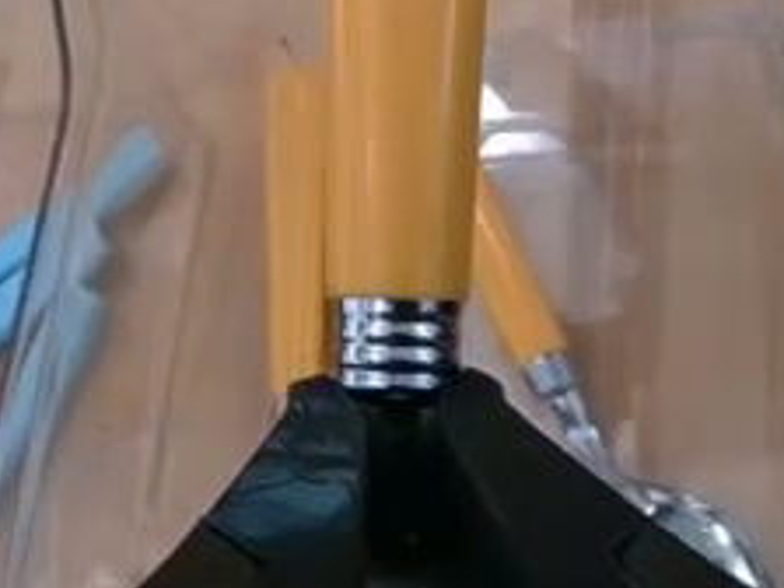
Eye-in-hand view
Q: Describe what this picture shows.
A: A black gripper holds a utensil with a yellow-orange handle and a ringed metal collar above a wooden-looking surface, where similar handles and some light blue items lie.
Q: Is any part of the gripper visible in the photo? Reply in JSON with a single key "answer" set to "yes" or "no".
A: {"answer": "yes"}
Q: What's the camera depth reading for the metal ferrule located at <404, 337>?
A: The metal ferrule located at <404, 337> sits about 0.106 m away.
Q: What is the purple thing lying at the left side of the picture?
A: The thing at the left isn't purple; it is a light blue item with several strips.
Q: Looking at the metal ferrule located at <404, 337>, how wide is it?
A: 0.011 m, roughly.
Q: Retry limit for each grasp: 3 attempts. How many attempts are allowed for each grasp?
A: 3 attempts
